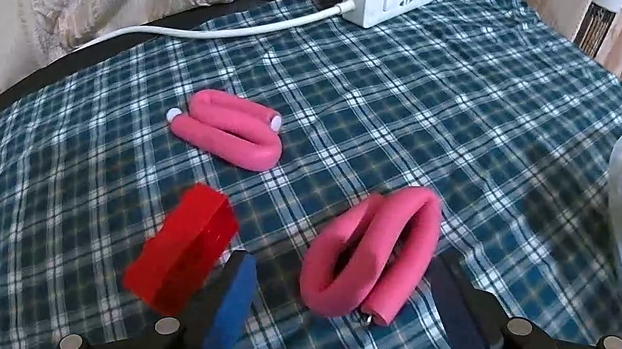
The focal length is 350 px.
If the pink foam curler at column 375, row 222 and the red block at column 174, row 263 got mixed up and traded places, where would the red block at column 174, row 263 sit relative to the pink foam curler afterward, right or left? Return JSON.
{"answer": "right"}
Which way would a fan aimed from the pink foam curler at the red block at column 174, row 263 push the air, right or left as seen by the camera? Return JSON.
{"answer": "left"}
